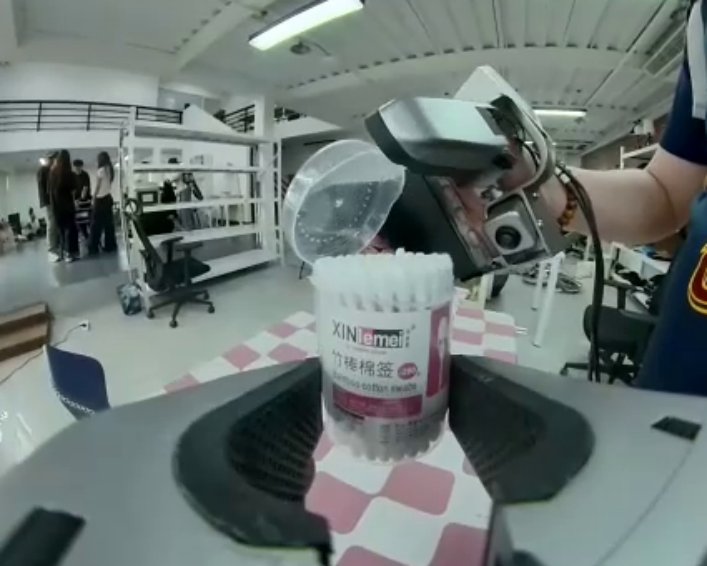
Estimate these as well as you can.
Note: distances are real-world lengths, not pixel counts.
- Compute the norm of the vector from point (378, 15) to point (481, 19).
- Around 1.04 meters.
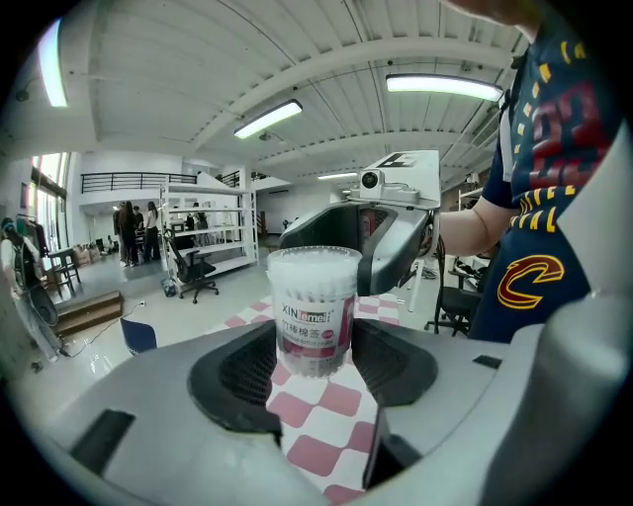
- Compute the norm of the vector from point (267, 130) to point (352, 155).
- Around 2.38 meters.
